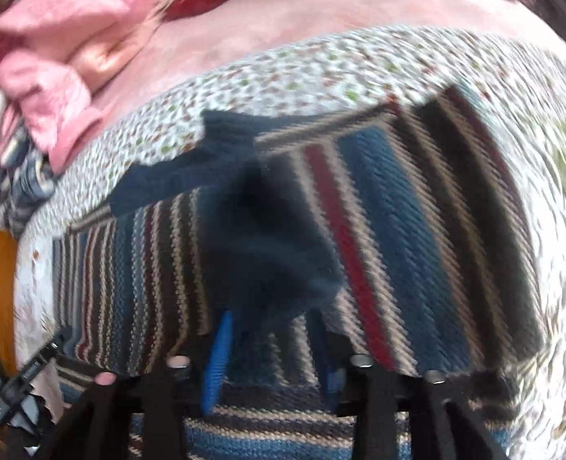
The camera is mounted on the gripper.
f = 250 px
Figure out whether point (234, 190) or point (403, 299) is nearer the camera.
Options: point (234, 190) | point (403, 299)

point (403, 299)

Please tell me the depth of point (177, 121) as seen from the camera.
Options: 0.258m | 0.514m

0.258m

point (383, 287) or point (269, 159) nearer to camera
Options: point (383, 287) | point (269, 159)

point (383, 287)

